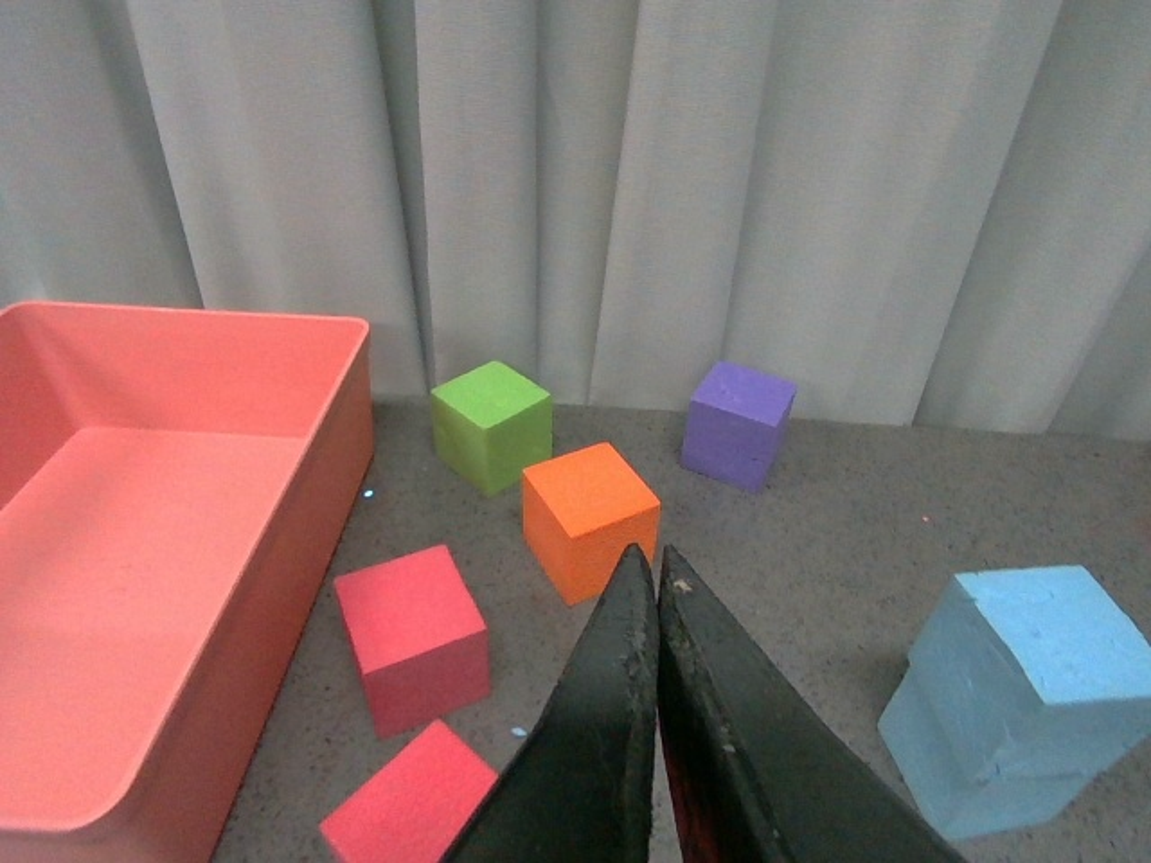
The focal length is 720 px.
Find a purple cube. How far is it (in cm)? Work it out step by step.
Pixel: (741, 405)
Edges: (716, 479), (755, 368)
Apparent size = √((755 − 716)² + (479 − 368)²) = 118 px
True size ≈ 8.6 cm
Distance from the camera = focal length × true size ÷ apparent size = 720 × 8.6 ÷ 118 = 52.5 cm
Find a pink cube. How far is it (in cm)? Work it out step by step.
Pixel: (418, 630)
Edges: (357, 658), (483, 619)
Apparent size = √((483 − 357)² + (658 − 619)²) = 132 px
True size ≈ 5.9 cm
Distance from the camera = focal length × true size ÷ apparent size = 720 × 5.9 ÷ 132 = 32.2 cm
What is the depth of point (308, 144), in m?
0.476
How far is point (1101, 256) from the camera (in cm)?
49.0
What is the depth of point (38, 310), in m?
0.480
